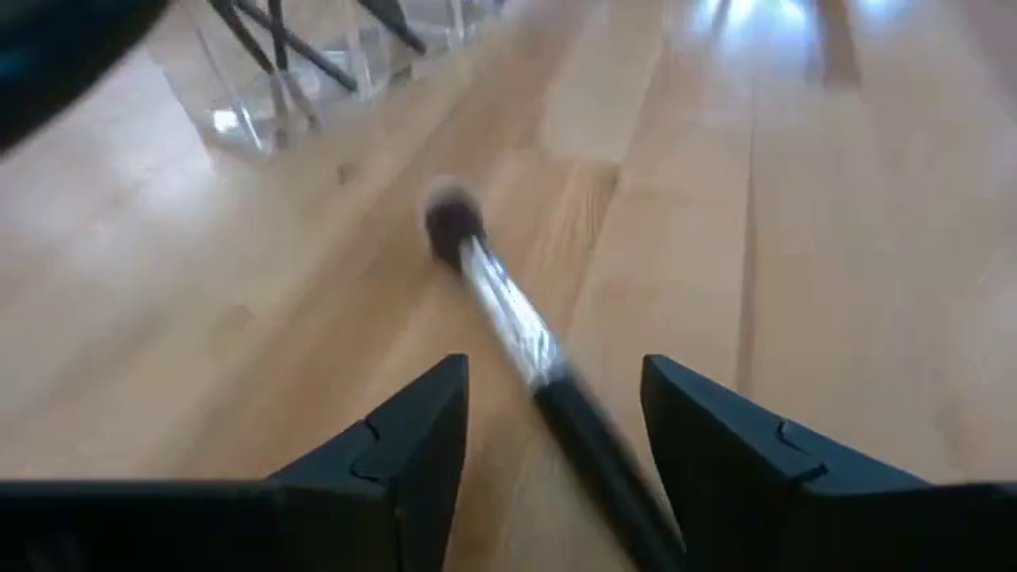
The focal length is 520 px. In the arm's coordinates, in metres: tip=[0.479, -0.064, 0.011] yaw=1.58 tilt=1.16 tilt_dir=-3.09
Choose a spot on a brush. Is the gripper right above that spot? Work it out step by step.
Brush: pixel (509, 324)
Where the gripper would land: (561, 419)
Offset right in the image ≈ -0.013 m
Offset up in the image ≈ 0.029 m
Image right, in the arm's axes = (cos(yaw), sin(yaw)) = (cos(1.58), sin(1.58)) = (-0.009, 1.000)
Image up, in the arm's axes = (-sin(yaw), cos(yaw)) = (-1.000, -0.009)
Move = offset right * image right + offset up * image up = -0.013 * (-0.009, 1.000) + 0.029 * (-1.000, -0.009) = (-0.029, -0.013) m
New position = tip + move = (0.479, -0.064) + (-0.029, -0.013) = (0.450, -0.077) m
Length of the move = sqrt((-0.029)^2 + (-0.013)^2) = 0.032 m
Lined up (within 0.02 m)? 0.032 >= 0.02, so no
